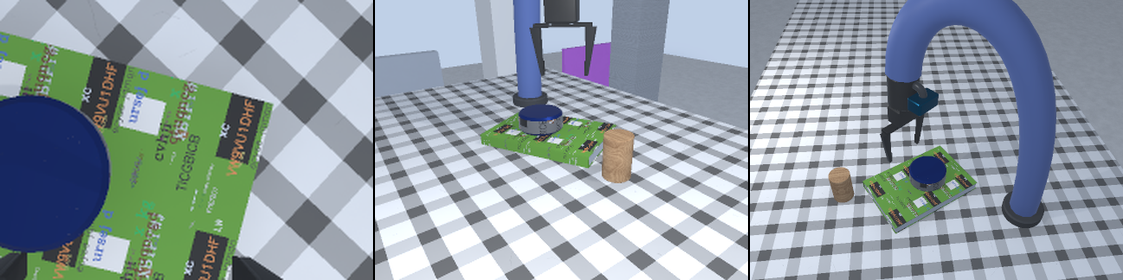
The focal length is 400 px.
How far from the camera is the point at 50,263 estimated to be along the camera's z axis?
0.779ft

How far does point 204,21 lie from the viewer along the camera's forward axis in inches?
10.59

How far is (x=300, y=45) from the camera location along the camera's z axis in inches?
11.04

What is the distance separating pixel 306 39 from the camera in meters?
0.281

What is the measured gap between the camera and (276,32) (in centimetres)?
27.7

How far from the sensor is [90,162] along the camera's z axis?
205 mm

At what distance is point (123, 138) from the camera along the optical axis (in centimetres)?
24.2

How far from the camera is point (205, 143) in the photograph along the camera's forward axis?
0.251 metres

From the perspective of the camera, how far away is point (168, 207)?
24.8cm
